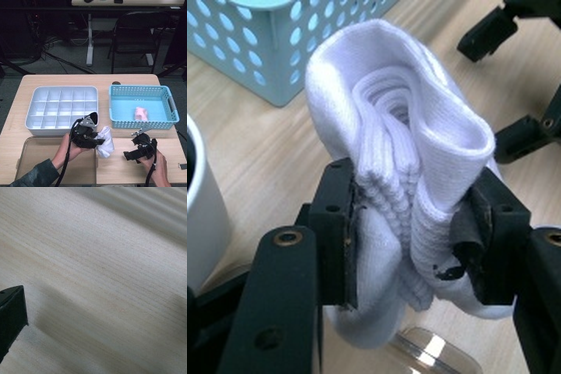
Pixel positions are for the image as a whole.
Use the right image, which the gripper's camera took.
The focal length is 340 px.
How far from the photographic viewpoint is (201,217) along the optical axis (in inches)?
4.85

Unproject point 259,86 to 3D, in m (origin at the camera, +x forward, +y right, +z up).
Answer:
(0.209, -0.070, 0.062)

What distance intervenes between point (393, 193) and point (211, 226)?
9.1 cm

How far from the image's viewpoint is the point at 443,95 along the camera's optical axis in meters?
0.084

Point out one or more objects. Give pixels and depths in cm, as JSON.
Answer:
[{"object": "rolled white sock", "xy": [406, 147], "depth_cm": 8.9}]

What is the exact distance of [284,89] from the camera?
0.205 metres

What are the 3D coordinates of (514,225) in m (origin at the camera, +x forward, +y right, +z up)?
(0.068, 0.029, -0.008)

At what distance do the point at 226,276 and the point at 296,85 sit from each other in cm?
12.1

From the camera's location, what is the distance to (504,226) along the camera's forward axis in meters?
0.068

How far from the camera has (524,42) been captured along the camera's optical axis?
11.69 inches

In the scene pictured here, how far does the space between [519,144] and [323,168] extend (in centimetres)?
11.6

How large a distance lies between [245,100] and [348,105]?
148mm

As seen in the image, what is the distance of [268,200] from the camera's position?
7.58 inches

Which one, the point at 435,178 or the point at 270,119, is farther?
the point at 270,119

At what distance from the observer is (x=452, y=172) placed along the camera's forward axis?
8.4cm

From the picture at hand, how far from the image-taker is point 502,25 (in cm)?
24.0

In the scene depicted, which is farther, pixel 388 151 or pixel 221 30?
pixel 221 30

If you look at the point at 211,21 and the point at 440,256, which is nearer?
the point at 440,256
